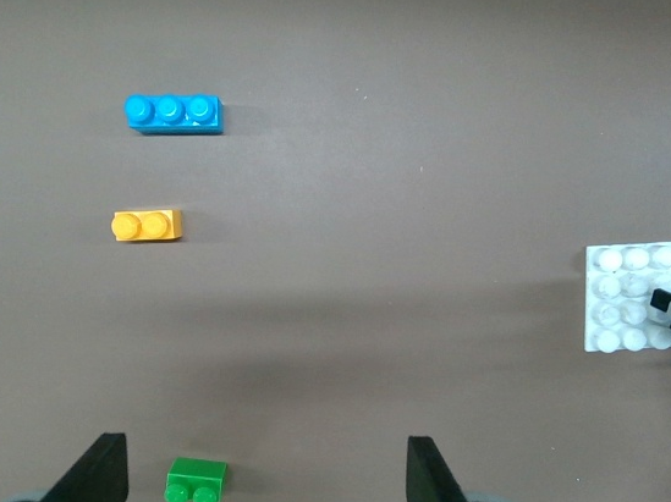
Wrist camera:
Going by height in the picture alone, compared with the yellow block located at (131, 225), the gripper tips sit lower.
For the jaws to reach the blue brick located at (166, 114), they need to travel 12.5 cm left, 18.9 cm up and 33.3 cm forward.
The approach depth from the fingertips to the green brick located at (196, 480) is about 35.3 cm.
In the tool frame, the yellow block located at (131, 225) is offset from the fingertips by 16.4 cm left, 7.6 cm up and 33.2 cm forward.
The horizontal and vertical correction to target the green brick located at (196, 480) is 10.8 cm left and 21.3 cm down.
